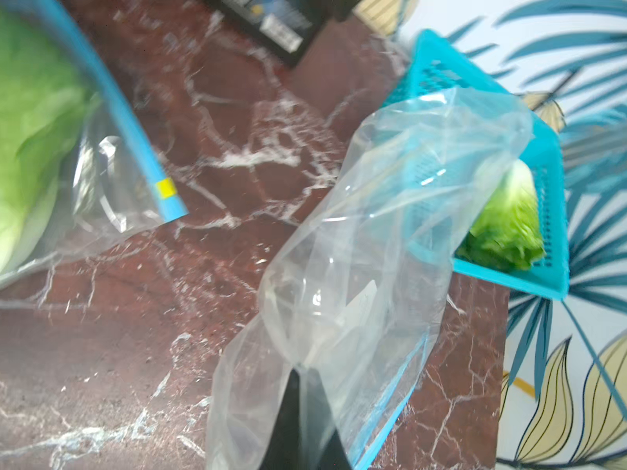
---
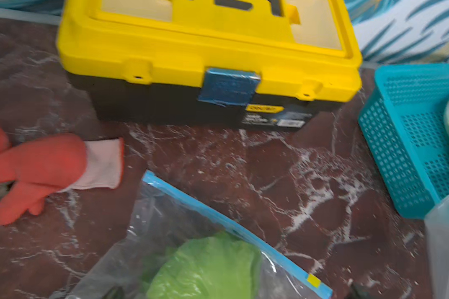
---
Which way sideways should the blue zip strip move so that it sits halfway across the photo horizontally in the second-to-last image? right
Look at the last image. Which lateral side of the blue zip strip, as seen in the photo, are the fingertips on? left
